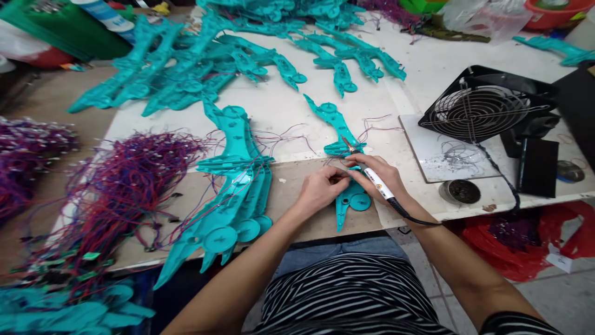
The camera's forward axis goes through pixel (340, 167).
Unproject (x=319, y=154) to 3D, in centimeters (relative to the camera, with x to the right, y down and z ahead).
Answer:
(-4.9, -4.0, 34.5)

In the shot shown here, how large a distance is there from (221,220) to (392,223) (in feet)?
0.963

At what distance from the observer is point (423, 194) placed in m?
0.313

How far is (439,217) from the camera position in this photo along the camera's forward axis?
0.965ft

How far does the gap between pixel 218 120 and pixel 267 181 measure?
0.655 feet

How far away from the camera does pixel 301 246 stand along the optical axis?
13.94 inches

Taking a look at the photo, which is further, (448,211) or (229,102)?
(229,102)

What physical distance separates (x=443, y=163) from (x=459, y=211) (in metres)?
0.133

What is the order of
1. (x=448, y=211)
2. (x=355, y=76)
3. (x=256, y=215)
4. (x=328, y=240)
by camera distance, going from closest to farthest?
1. (x=256, y=215)
2. (x=448, y=211)
3. (x=328, y=240)
4. (x=355, y=76)

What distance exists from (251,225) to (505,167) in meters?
0.558

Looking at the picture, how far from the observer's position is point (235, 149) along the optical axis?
0.928ft

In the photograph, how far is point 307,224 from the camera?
0.936 feet

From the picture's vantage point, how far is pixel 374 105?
0.410m

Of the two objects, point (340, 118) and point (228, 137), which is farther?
point (340, 118)

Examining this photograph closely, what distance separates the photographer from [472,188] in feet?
0.990

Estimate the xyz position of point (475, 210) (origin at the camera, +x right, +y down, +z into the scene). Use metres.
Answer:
(0.277, 0.116, 0.303)

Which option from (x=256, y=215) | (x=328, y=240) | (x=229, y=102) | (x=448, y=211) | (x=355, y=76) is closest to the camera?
(x=256, y=215)

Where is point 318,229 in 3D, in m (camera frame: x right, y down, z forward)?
(-0.042, 0.154, 0.279)

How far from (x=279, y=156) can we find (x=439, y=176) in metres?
0.362

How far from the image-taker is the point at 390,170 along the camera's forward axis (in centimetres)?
22.0

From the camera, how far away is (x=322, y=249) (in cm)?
35.4

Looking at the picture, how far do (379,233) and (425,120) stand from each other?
0.426 meters

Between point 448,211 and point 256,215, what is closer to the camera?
point 256,215
